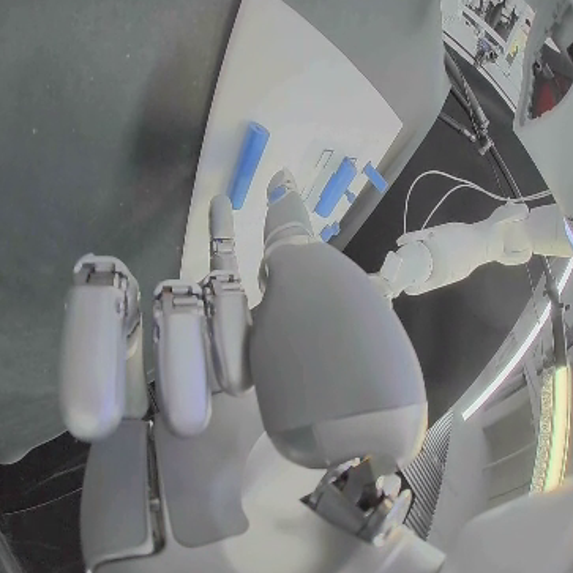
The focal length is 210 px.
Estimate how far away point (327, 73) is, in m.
0.133
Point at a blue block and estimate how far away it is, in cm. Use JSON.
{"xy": [346, 172], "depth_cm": 21.2}
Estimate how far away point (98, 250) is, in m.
0.108
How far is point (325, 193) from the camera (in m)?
0.230
